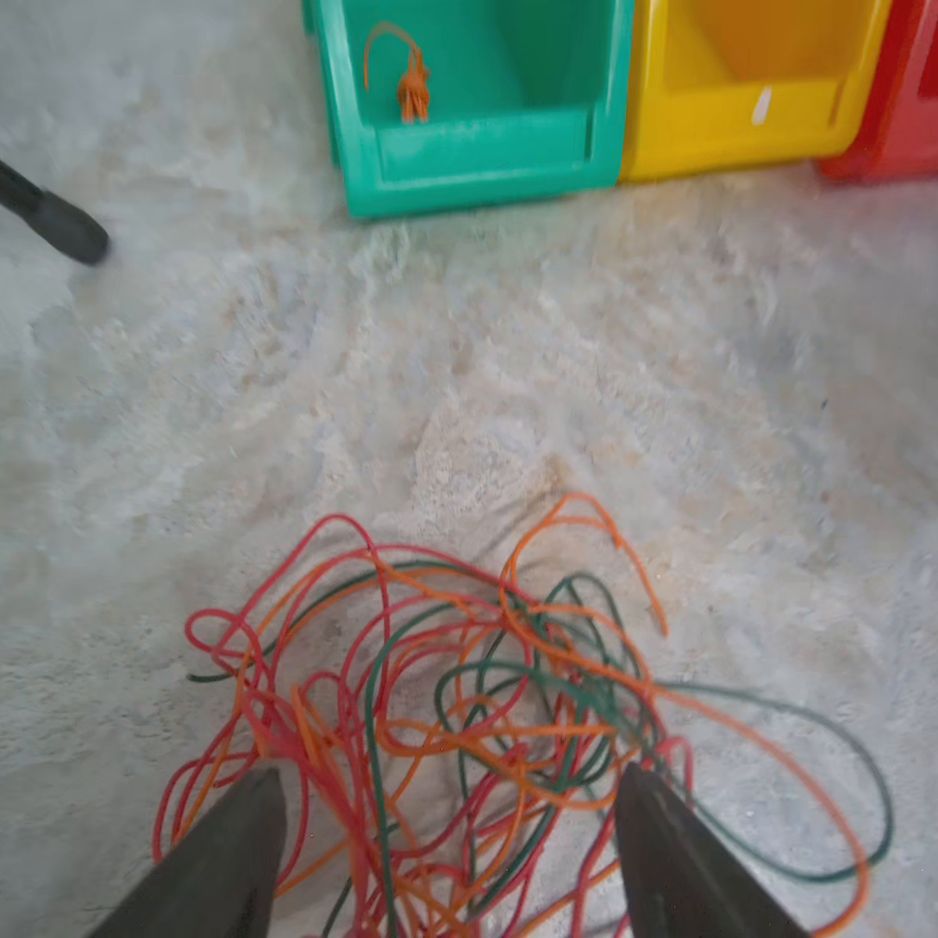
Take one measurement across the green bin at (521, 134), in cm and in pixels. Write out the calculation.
Actual size ~ 12.3 cm
Opposite edges: (327, 108), (625, 108)
Size in pixels = 625 - 327 = 298 px
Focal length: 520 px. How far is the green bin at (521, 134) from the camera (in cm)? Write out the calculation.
Distance from the camera = focal length * actual size / size in pixels = 520 * 12.3 / 298 = 21.5 cm
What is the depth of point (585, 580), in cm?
19.5
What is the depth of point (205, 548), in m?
0.185
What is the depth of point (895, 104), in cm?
23.5
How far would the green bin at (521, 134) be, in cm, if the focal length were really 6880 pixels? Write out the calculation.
Distance from the camera = focal length * actual size / size in pixels = 6880 * 12.3 / 298 = 284.0 cm
